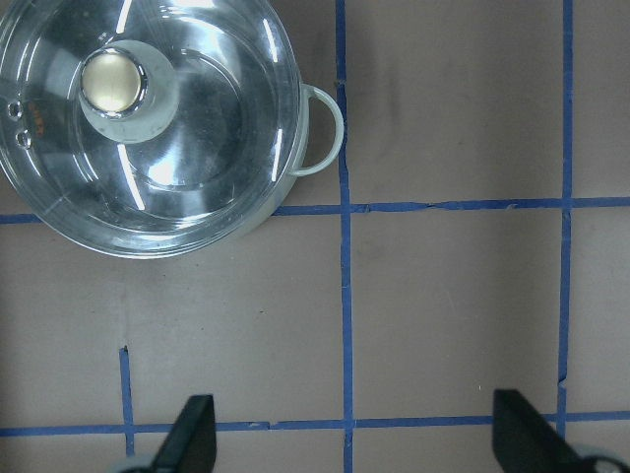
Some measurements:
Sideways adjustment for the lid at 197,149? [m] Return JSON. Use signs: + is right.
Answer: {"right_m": -0.124}
